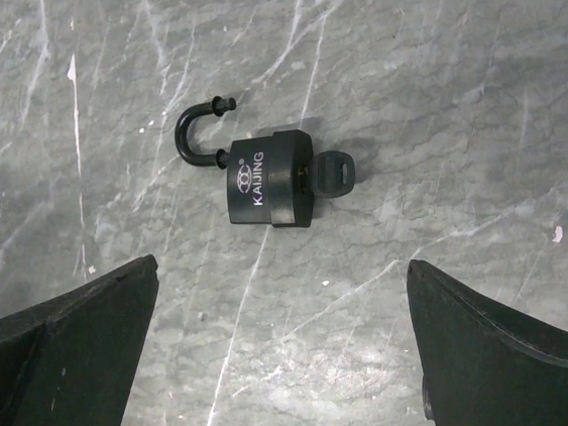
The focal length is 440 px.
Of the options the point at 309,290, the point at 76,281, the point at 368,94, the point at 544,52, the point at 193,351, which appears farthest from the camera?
the point at 76,281

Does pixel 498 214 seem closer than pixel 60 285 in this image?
Yes

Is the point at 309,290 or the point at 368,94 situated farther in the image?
the point at 309,290

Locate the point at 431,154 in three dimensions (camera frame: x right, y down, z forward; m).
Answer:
(0.082, -0.032, 0.241)

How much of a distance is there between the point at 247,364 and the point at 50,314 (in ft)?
0.725

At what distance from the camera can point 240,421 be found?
301 millimetres

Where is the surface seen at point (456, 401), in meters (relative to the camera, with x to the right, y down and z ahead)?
(0.040, 0.044, 0.101)

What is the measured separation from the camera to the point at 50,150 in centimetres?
37.6

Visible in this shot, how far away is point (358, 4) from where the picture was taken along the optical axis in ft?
0.841

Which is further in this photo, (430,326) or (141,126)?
(141,126)

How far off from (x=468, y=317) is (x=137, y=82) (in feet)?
1.005

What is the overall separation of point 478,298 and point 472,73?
0.547 feet

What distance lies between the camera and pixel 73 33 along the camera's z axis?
360 mm

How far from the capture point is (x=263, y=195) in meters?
0.256

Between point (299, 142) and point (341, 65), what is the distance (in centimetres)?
5.6

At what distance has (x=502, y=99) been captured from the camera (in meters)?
0.224

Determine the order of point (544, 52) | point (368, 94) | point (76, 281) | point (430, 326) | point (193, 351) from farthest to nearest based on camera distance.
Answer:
point (76, 281) > point (193, 351) > point (368, 94) > point (544, 52) > point (430, 326)

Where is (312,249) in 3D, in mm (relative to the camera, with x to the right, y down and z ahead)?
(18, 23, 274)

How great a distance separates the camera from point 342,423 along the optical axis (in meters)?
0.269

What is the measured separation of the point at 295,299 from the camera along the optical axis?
11.02 inches

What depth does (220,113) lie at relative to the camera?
289 millimetres

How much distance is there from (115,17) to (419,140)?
0.252 m

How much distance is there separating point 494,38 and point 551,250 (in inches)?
4.47
